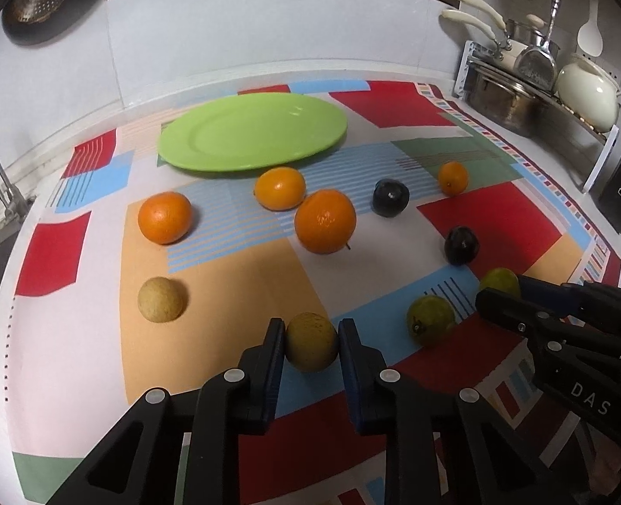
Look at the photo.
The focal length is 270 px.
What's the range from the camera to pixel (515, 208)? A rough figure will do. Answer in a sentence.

Seen from the camera, pixel (515, 208) lies at a depth of 225 millimeters.

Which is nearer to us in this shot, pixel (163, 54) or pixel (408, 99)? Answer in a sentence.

Comparing pixel (163, 54) with pixel (408, 99), the nearer to the camera is pixel (163, 54).

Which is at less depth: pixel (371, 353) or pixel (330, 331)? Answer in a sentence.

Between pixel (371, 353) and pixel (330, 331), the one more in the foreground is pixel (371, 353).

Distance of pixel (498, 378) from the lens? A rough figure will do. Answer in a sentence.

From where the picture was taken, pixel (498, 378) is about 118 millimeters away.

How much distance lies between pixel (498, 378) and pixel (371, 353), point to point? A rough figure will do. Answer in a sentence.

Pixel (498, 378) and pixel (371, 353) sit about 102 millimeters from each other.

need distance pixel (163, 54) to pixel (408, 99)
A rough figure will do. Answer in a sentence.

The distance of pixel (163, 54) from pixel (408, 99) is about 429 millimeters.

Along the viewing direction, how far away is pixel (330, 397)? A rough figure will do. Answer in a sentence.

Pixel (330, 397) lies at roughly 116 millimeters from the camera.

